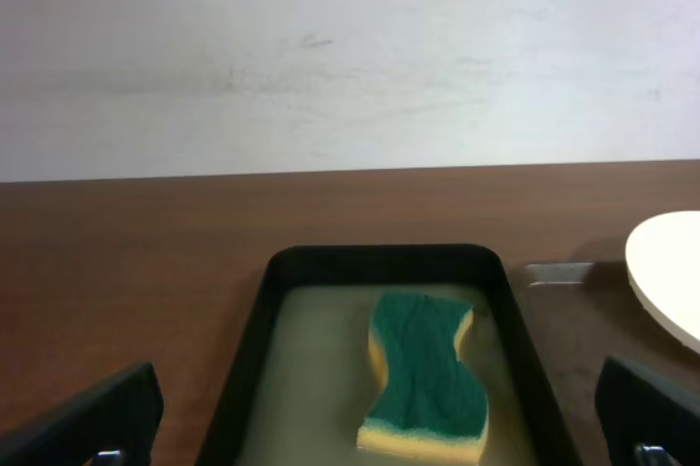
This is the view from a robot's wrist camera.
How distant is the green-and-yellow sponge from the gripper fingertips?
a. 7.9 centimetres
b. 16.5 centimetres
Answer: b
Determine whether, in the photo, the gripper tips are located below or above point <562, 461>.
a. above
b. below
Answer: a
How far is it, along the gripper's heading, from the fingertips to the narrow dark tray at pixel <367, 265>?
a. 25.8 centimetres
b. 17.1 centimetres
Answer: a
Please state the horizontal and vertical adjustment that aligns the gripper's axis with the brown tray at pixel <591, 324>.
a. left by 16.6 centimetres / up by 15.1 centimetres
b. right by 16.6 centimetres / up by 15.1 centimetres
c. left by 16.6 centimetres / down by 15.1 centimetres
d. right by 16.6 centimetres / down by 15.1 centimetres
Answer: d
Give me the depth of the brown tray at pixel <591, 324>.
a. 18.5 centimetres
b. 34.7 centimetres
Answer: b
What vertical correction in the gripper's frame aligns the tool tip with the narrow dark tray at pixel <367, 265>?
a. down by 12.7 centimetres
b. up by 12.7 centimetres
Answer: a
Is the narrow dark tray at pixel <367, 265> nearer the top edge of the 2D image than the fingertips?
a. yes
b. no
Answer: a
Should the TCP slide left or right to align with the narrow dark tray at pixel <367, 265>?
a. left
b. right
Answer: a
